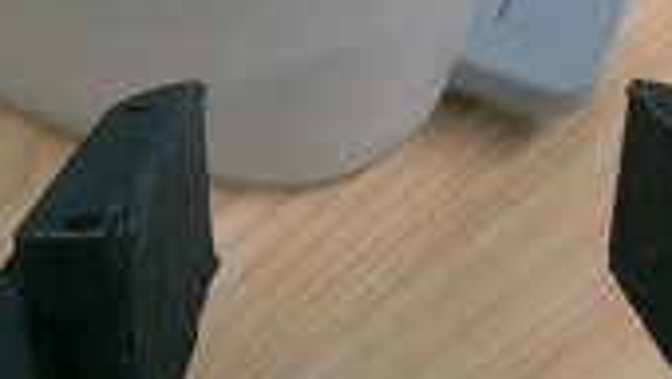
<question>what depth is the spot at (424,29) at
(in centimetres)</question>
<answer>17.4</answer>
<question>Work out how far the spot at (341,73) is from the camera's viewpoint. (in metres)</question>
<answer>0.175</answer>
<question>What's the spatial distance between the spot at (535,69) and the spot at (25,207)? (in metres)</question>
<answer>0.122</answer>
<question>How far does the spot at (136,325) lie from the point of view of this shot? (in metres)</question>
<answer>0.081</answer>
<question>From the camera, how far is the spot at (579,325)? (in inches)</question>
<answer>7.8</answer>
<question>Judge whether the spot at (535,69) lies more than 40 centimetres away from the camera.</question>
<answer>No</answer>
